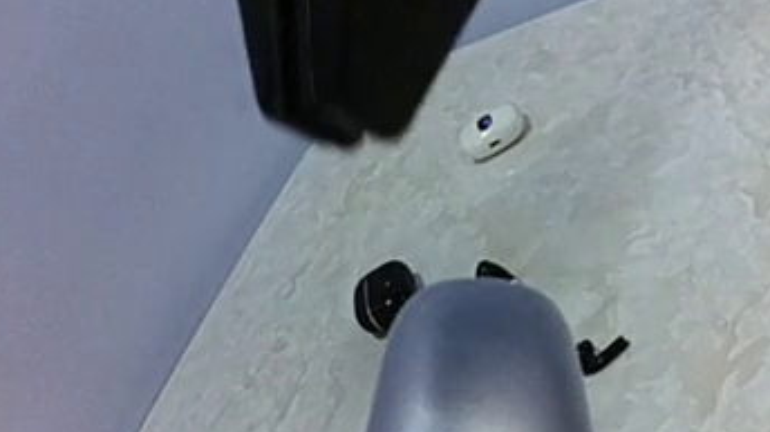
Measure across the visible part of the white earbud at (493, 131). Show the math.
Real size ~ 5.4 cm
Endpoints: (462, 147), (524, 116)
Size in the image = sqrt((524 - 462)**2 + (147 - 116)**2) = 69 px
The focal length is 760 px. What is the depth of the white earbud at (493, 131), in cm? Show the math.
Distance = focal length * real size / size in the image = 760 * 5.4 / 69 = 59.5 cm
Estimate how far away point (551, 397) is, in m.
0.08
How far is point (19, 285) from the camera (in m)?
0.55
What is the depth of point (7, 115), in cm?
57.0
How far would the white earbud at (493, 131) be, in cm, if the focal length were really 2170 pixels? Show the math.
Distance = focal length * real size / size in the image = 2170 * 5.4 / 69 = 169.8 cm
